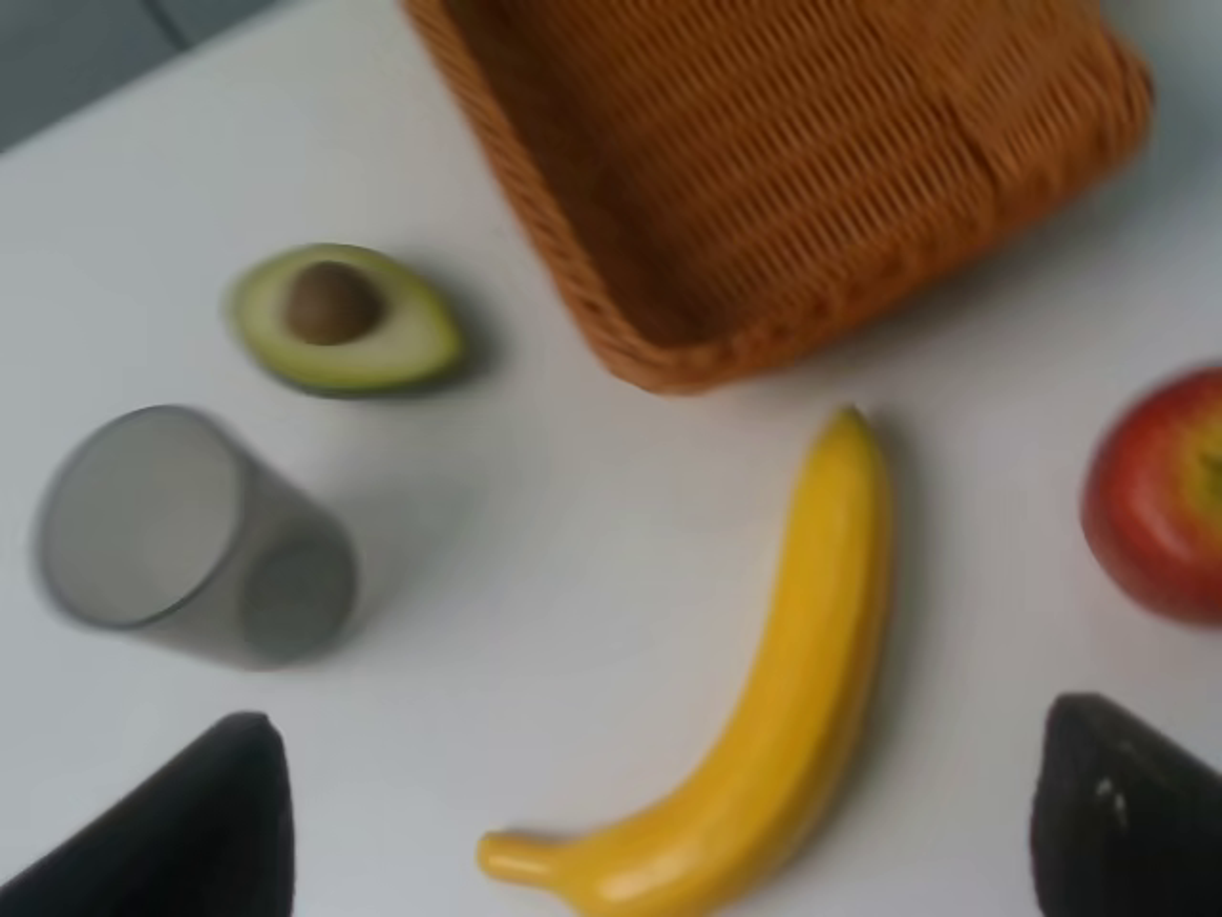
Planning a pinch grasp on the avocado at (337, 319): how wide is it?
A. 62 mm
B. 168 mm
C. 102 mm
A

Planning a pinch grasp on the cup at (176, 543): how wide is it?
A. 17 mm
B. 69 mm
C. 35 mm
B

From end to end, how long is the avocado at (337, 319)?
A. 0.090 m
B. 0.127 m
A

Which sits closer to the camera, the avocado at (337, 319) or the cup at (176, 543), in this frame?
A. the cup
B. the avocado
A

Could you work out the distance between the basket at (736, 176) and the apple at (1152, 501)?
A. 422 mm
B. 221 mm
B

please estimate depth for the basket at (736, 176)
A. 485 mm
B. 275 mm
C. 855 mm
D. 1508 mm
A

